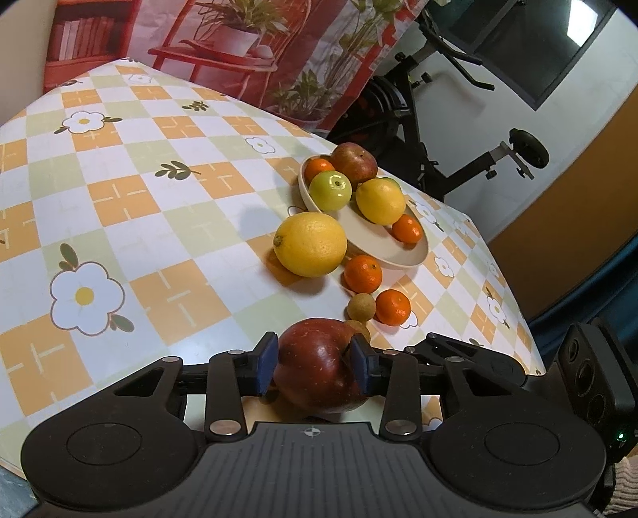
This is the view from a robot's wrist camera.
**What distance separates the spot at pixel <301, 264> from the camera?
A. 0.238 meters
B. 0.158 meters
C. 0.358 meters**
A

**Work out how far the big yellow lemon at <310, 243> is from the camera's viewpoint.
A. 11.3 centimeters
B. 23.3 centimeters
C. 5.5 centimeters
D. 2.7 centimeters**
B

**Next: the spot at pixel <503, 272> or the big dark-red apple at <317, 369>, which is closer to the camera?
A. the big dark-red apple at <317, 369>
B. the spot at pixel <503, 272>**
A

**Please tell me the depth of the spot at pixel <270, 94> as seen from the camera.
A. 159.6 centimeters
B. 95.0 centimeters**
B

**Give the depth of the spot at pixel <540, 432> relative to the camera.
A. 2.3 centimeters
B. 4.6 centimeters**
B

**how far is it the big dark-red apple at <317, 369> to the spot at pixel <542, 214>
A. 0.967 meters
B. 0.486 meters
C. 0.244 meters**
A

